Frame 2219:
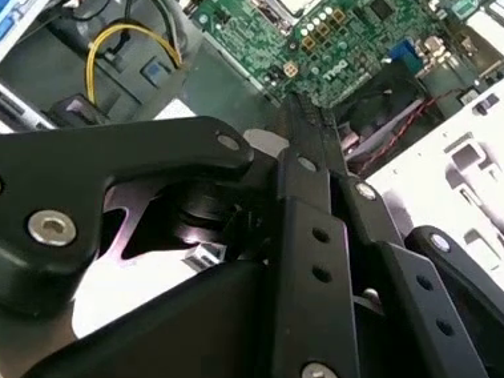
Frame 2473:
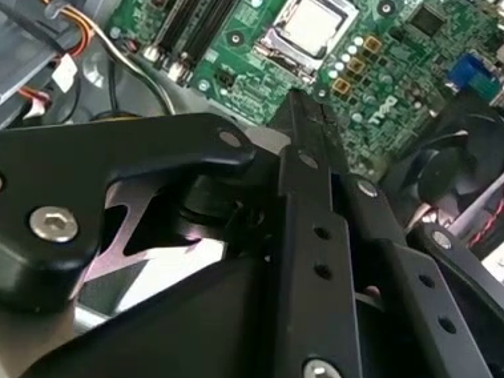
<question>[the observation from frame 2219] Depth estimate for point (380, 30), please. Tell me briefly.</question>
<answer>478 mm or so.</answer>
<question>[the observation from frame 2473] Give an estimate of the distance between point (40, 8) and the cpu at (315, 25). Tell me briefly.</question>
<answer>Around 183 mm.</answer>
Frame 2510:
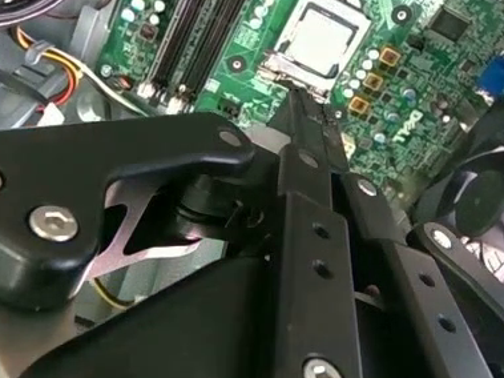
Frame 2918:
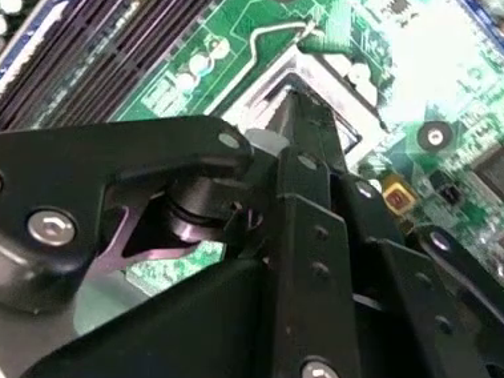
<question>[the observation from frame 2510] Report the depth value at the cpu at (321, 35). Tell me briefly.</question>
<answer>About 312 mm from the camera.</answer>
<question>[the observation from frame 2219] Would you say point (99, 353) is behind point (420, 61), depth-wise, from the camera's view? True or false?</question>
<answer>False.</answer>
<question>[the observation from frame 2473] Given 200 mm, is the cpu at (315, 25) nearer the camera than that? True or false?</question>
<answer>False.</answer>
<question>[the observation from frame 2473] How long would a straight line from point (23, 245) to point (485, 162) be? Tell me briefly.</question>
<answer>About 255 mm, straight-line.</answer>
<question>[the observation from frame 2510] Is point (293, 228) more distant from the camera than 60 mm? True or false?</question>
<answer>True.</answer>
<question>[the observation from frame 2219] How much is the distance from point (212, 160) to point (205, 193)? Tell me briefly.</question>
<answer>About 9 mm, straight-line.</answer>
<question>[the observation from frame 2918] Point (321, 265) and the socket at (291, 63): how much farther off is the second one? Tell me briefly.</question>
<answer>84 mm more distance.</answer>
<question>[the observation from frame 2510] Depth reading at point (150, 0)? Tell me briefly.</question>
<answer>310 mm or so.</answer>
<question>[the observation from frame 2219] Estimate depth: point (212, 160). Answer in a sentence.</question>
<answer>That's 106 mm.</answer>
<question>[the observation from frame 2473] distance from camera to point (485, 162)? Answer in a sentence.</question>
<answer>The depth is 273 mm.</answer>
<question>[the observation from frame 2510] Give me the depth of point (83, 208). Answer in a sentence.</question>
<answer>Point (83, 208) sits about 79 mm away.</answer>
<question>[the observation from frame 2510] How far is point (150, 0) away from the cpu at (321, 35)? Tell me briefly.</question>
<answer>104 mm</answer>
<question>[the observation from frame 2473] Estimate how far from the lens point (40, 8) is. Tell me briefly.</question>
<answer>342 mm from the camera.</answer>
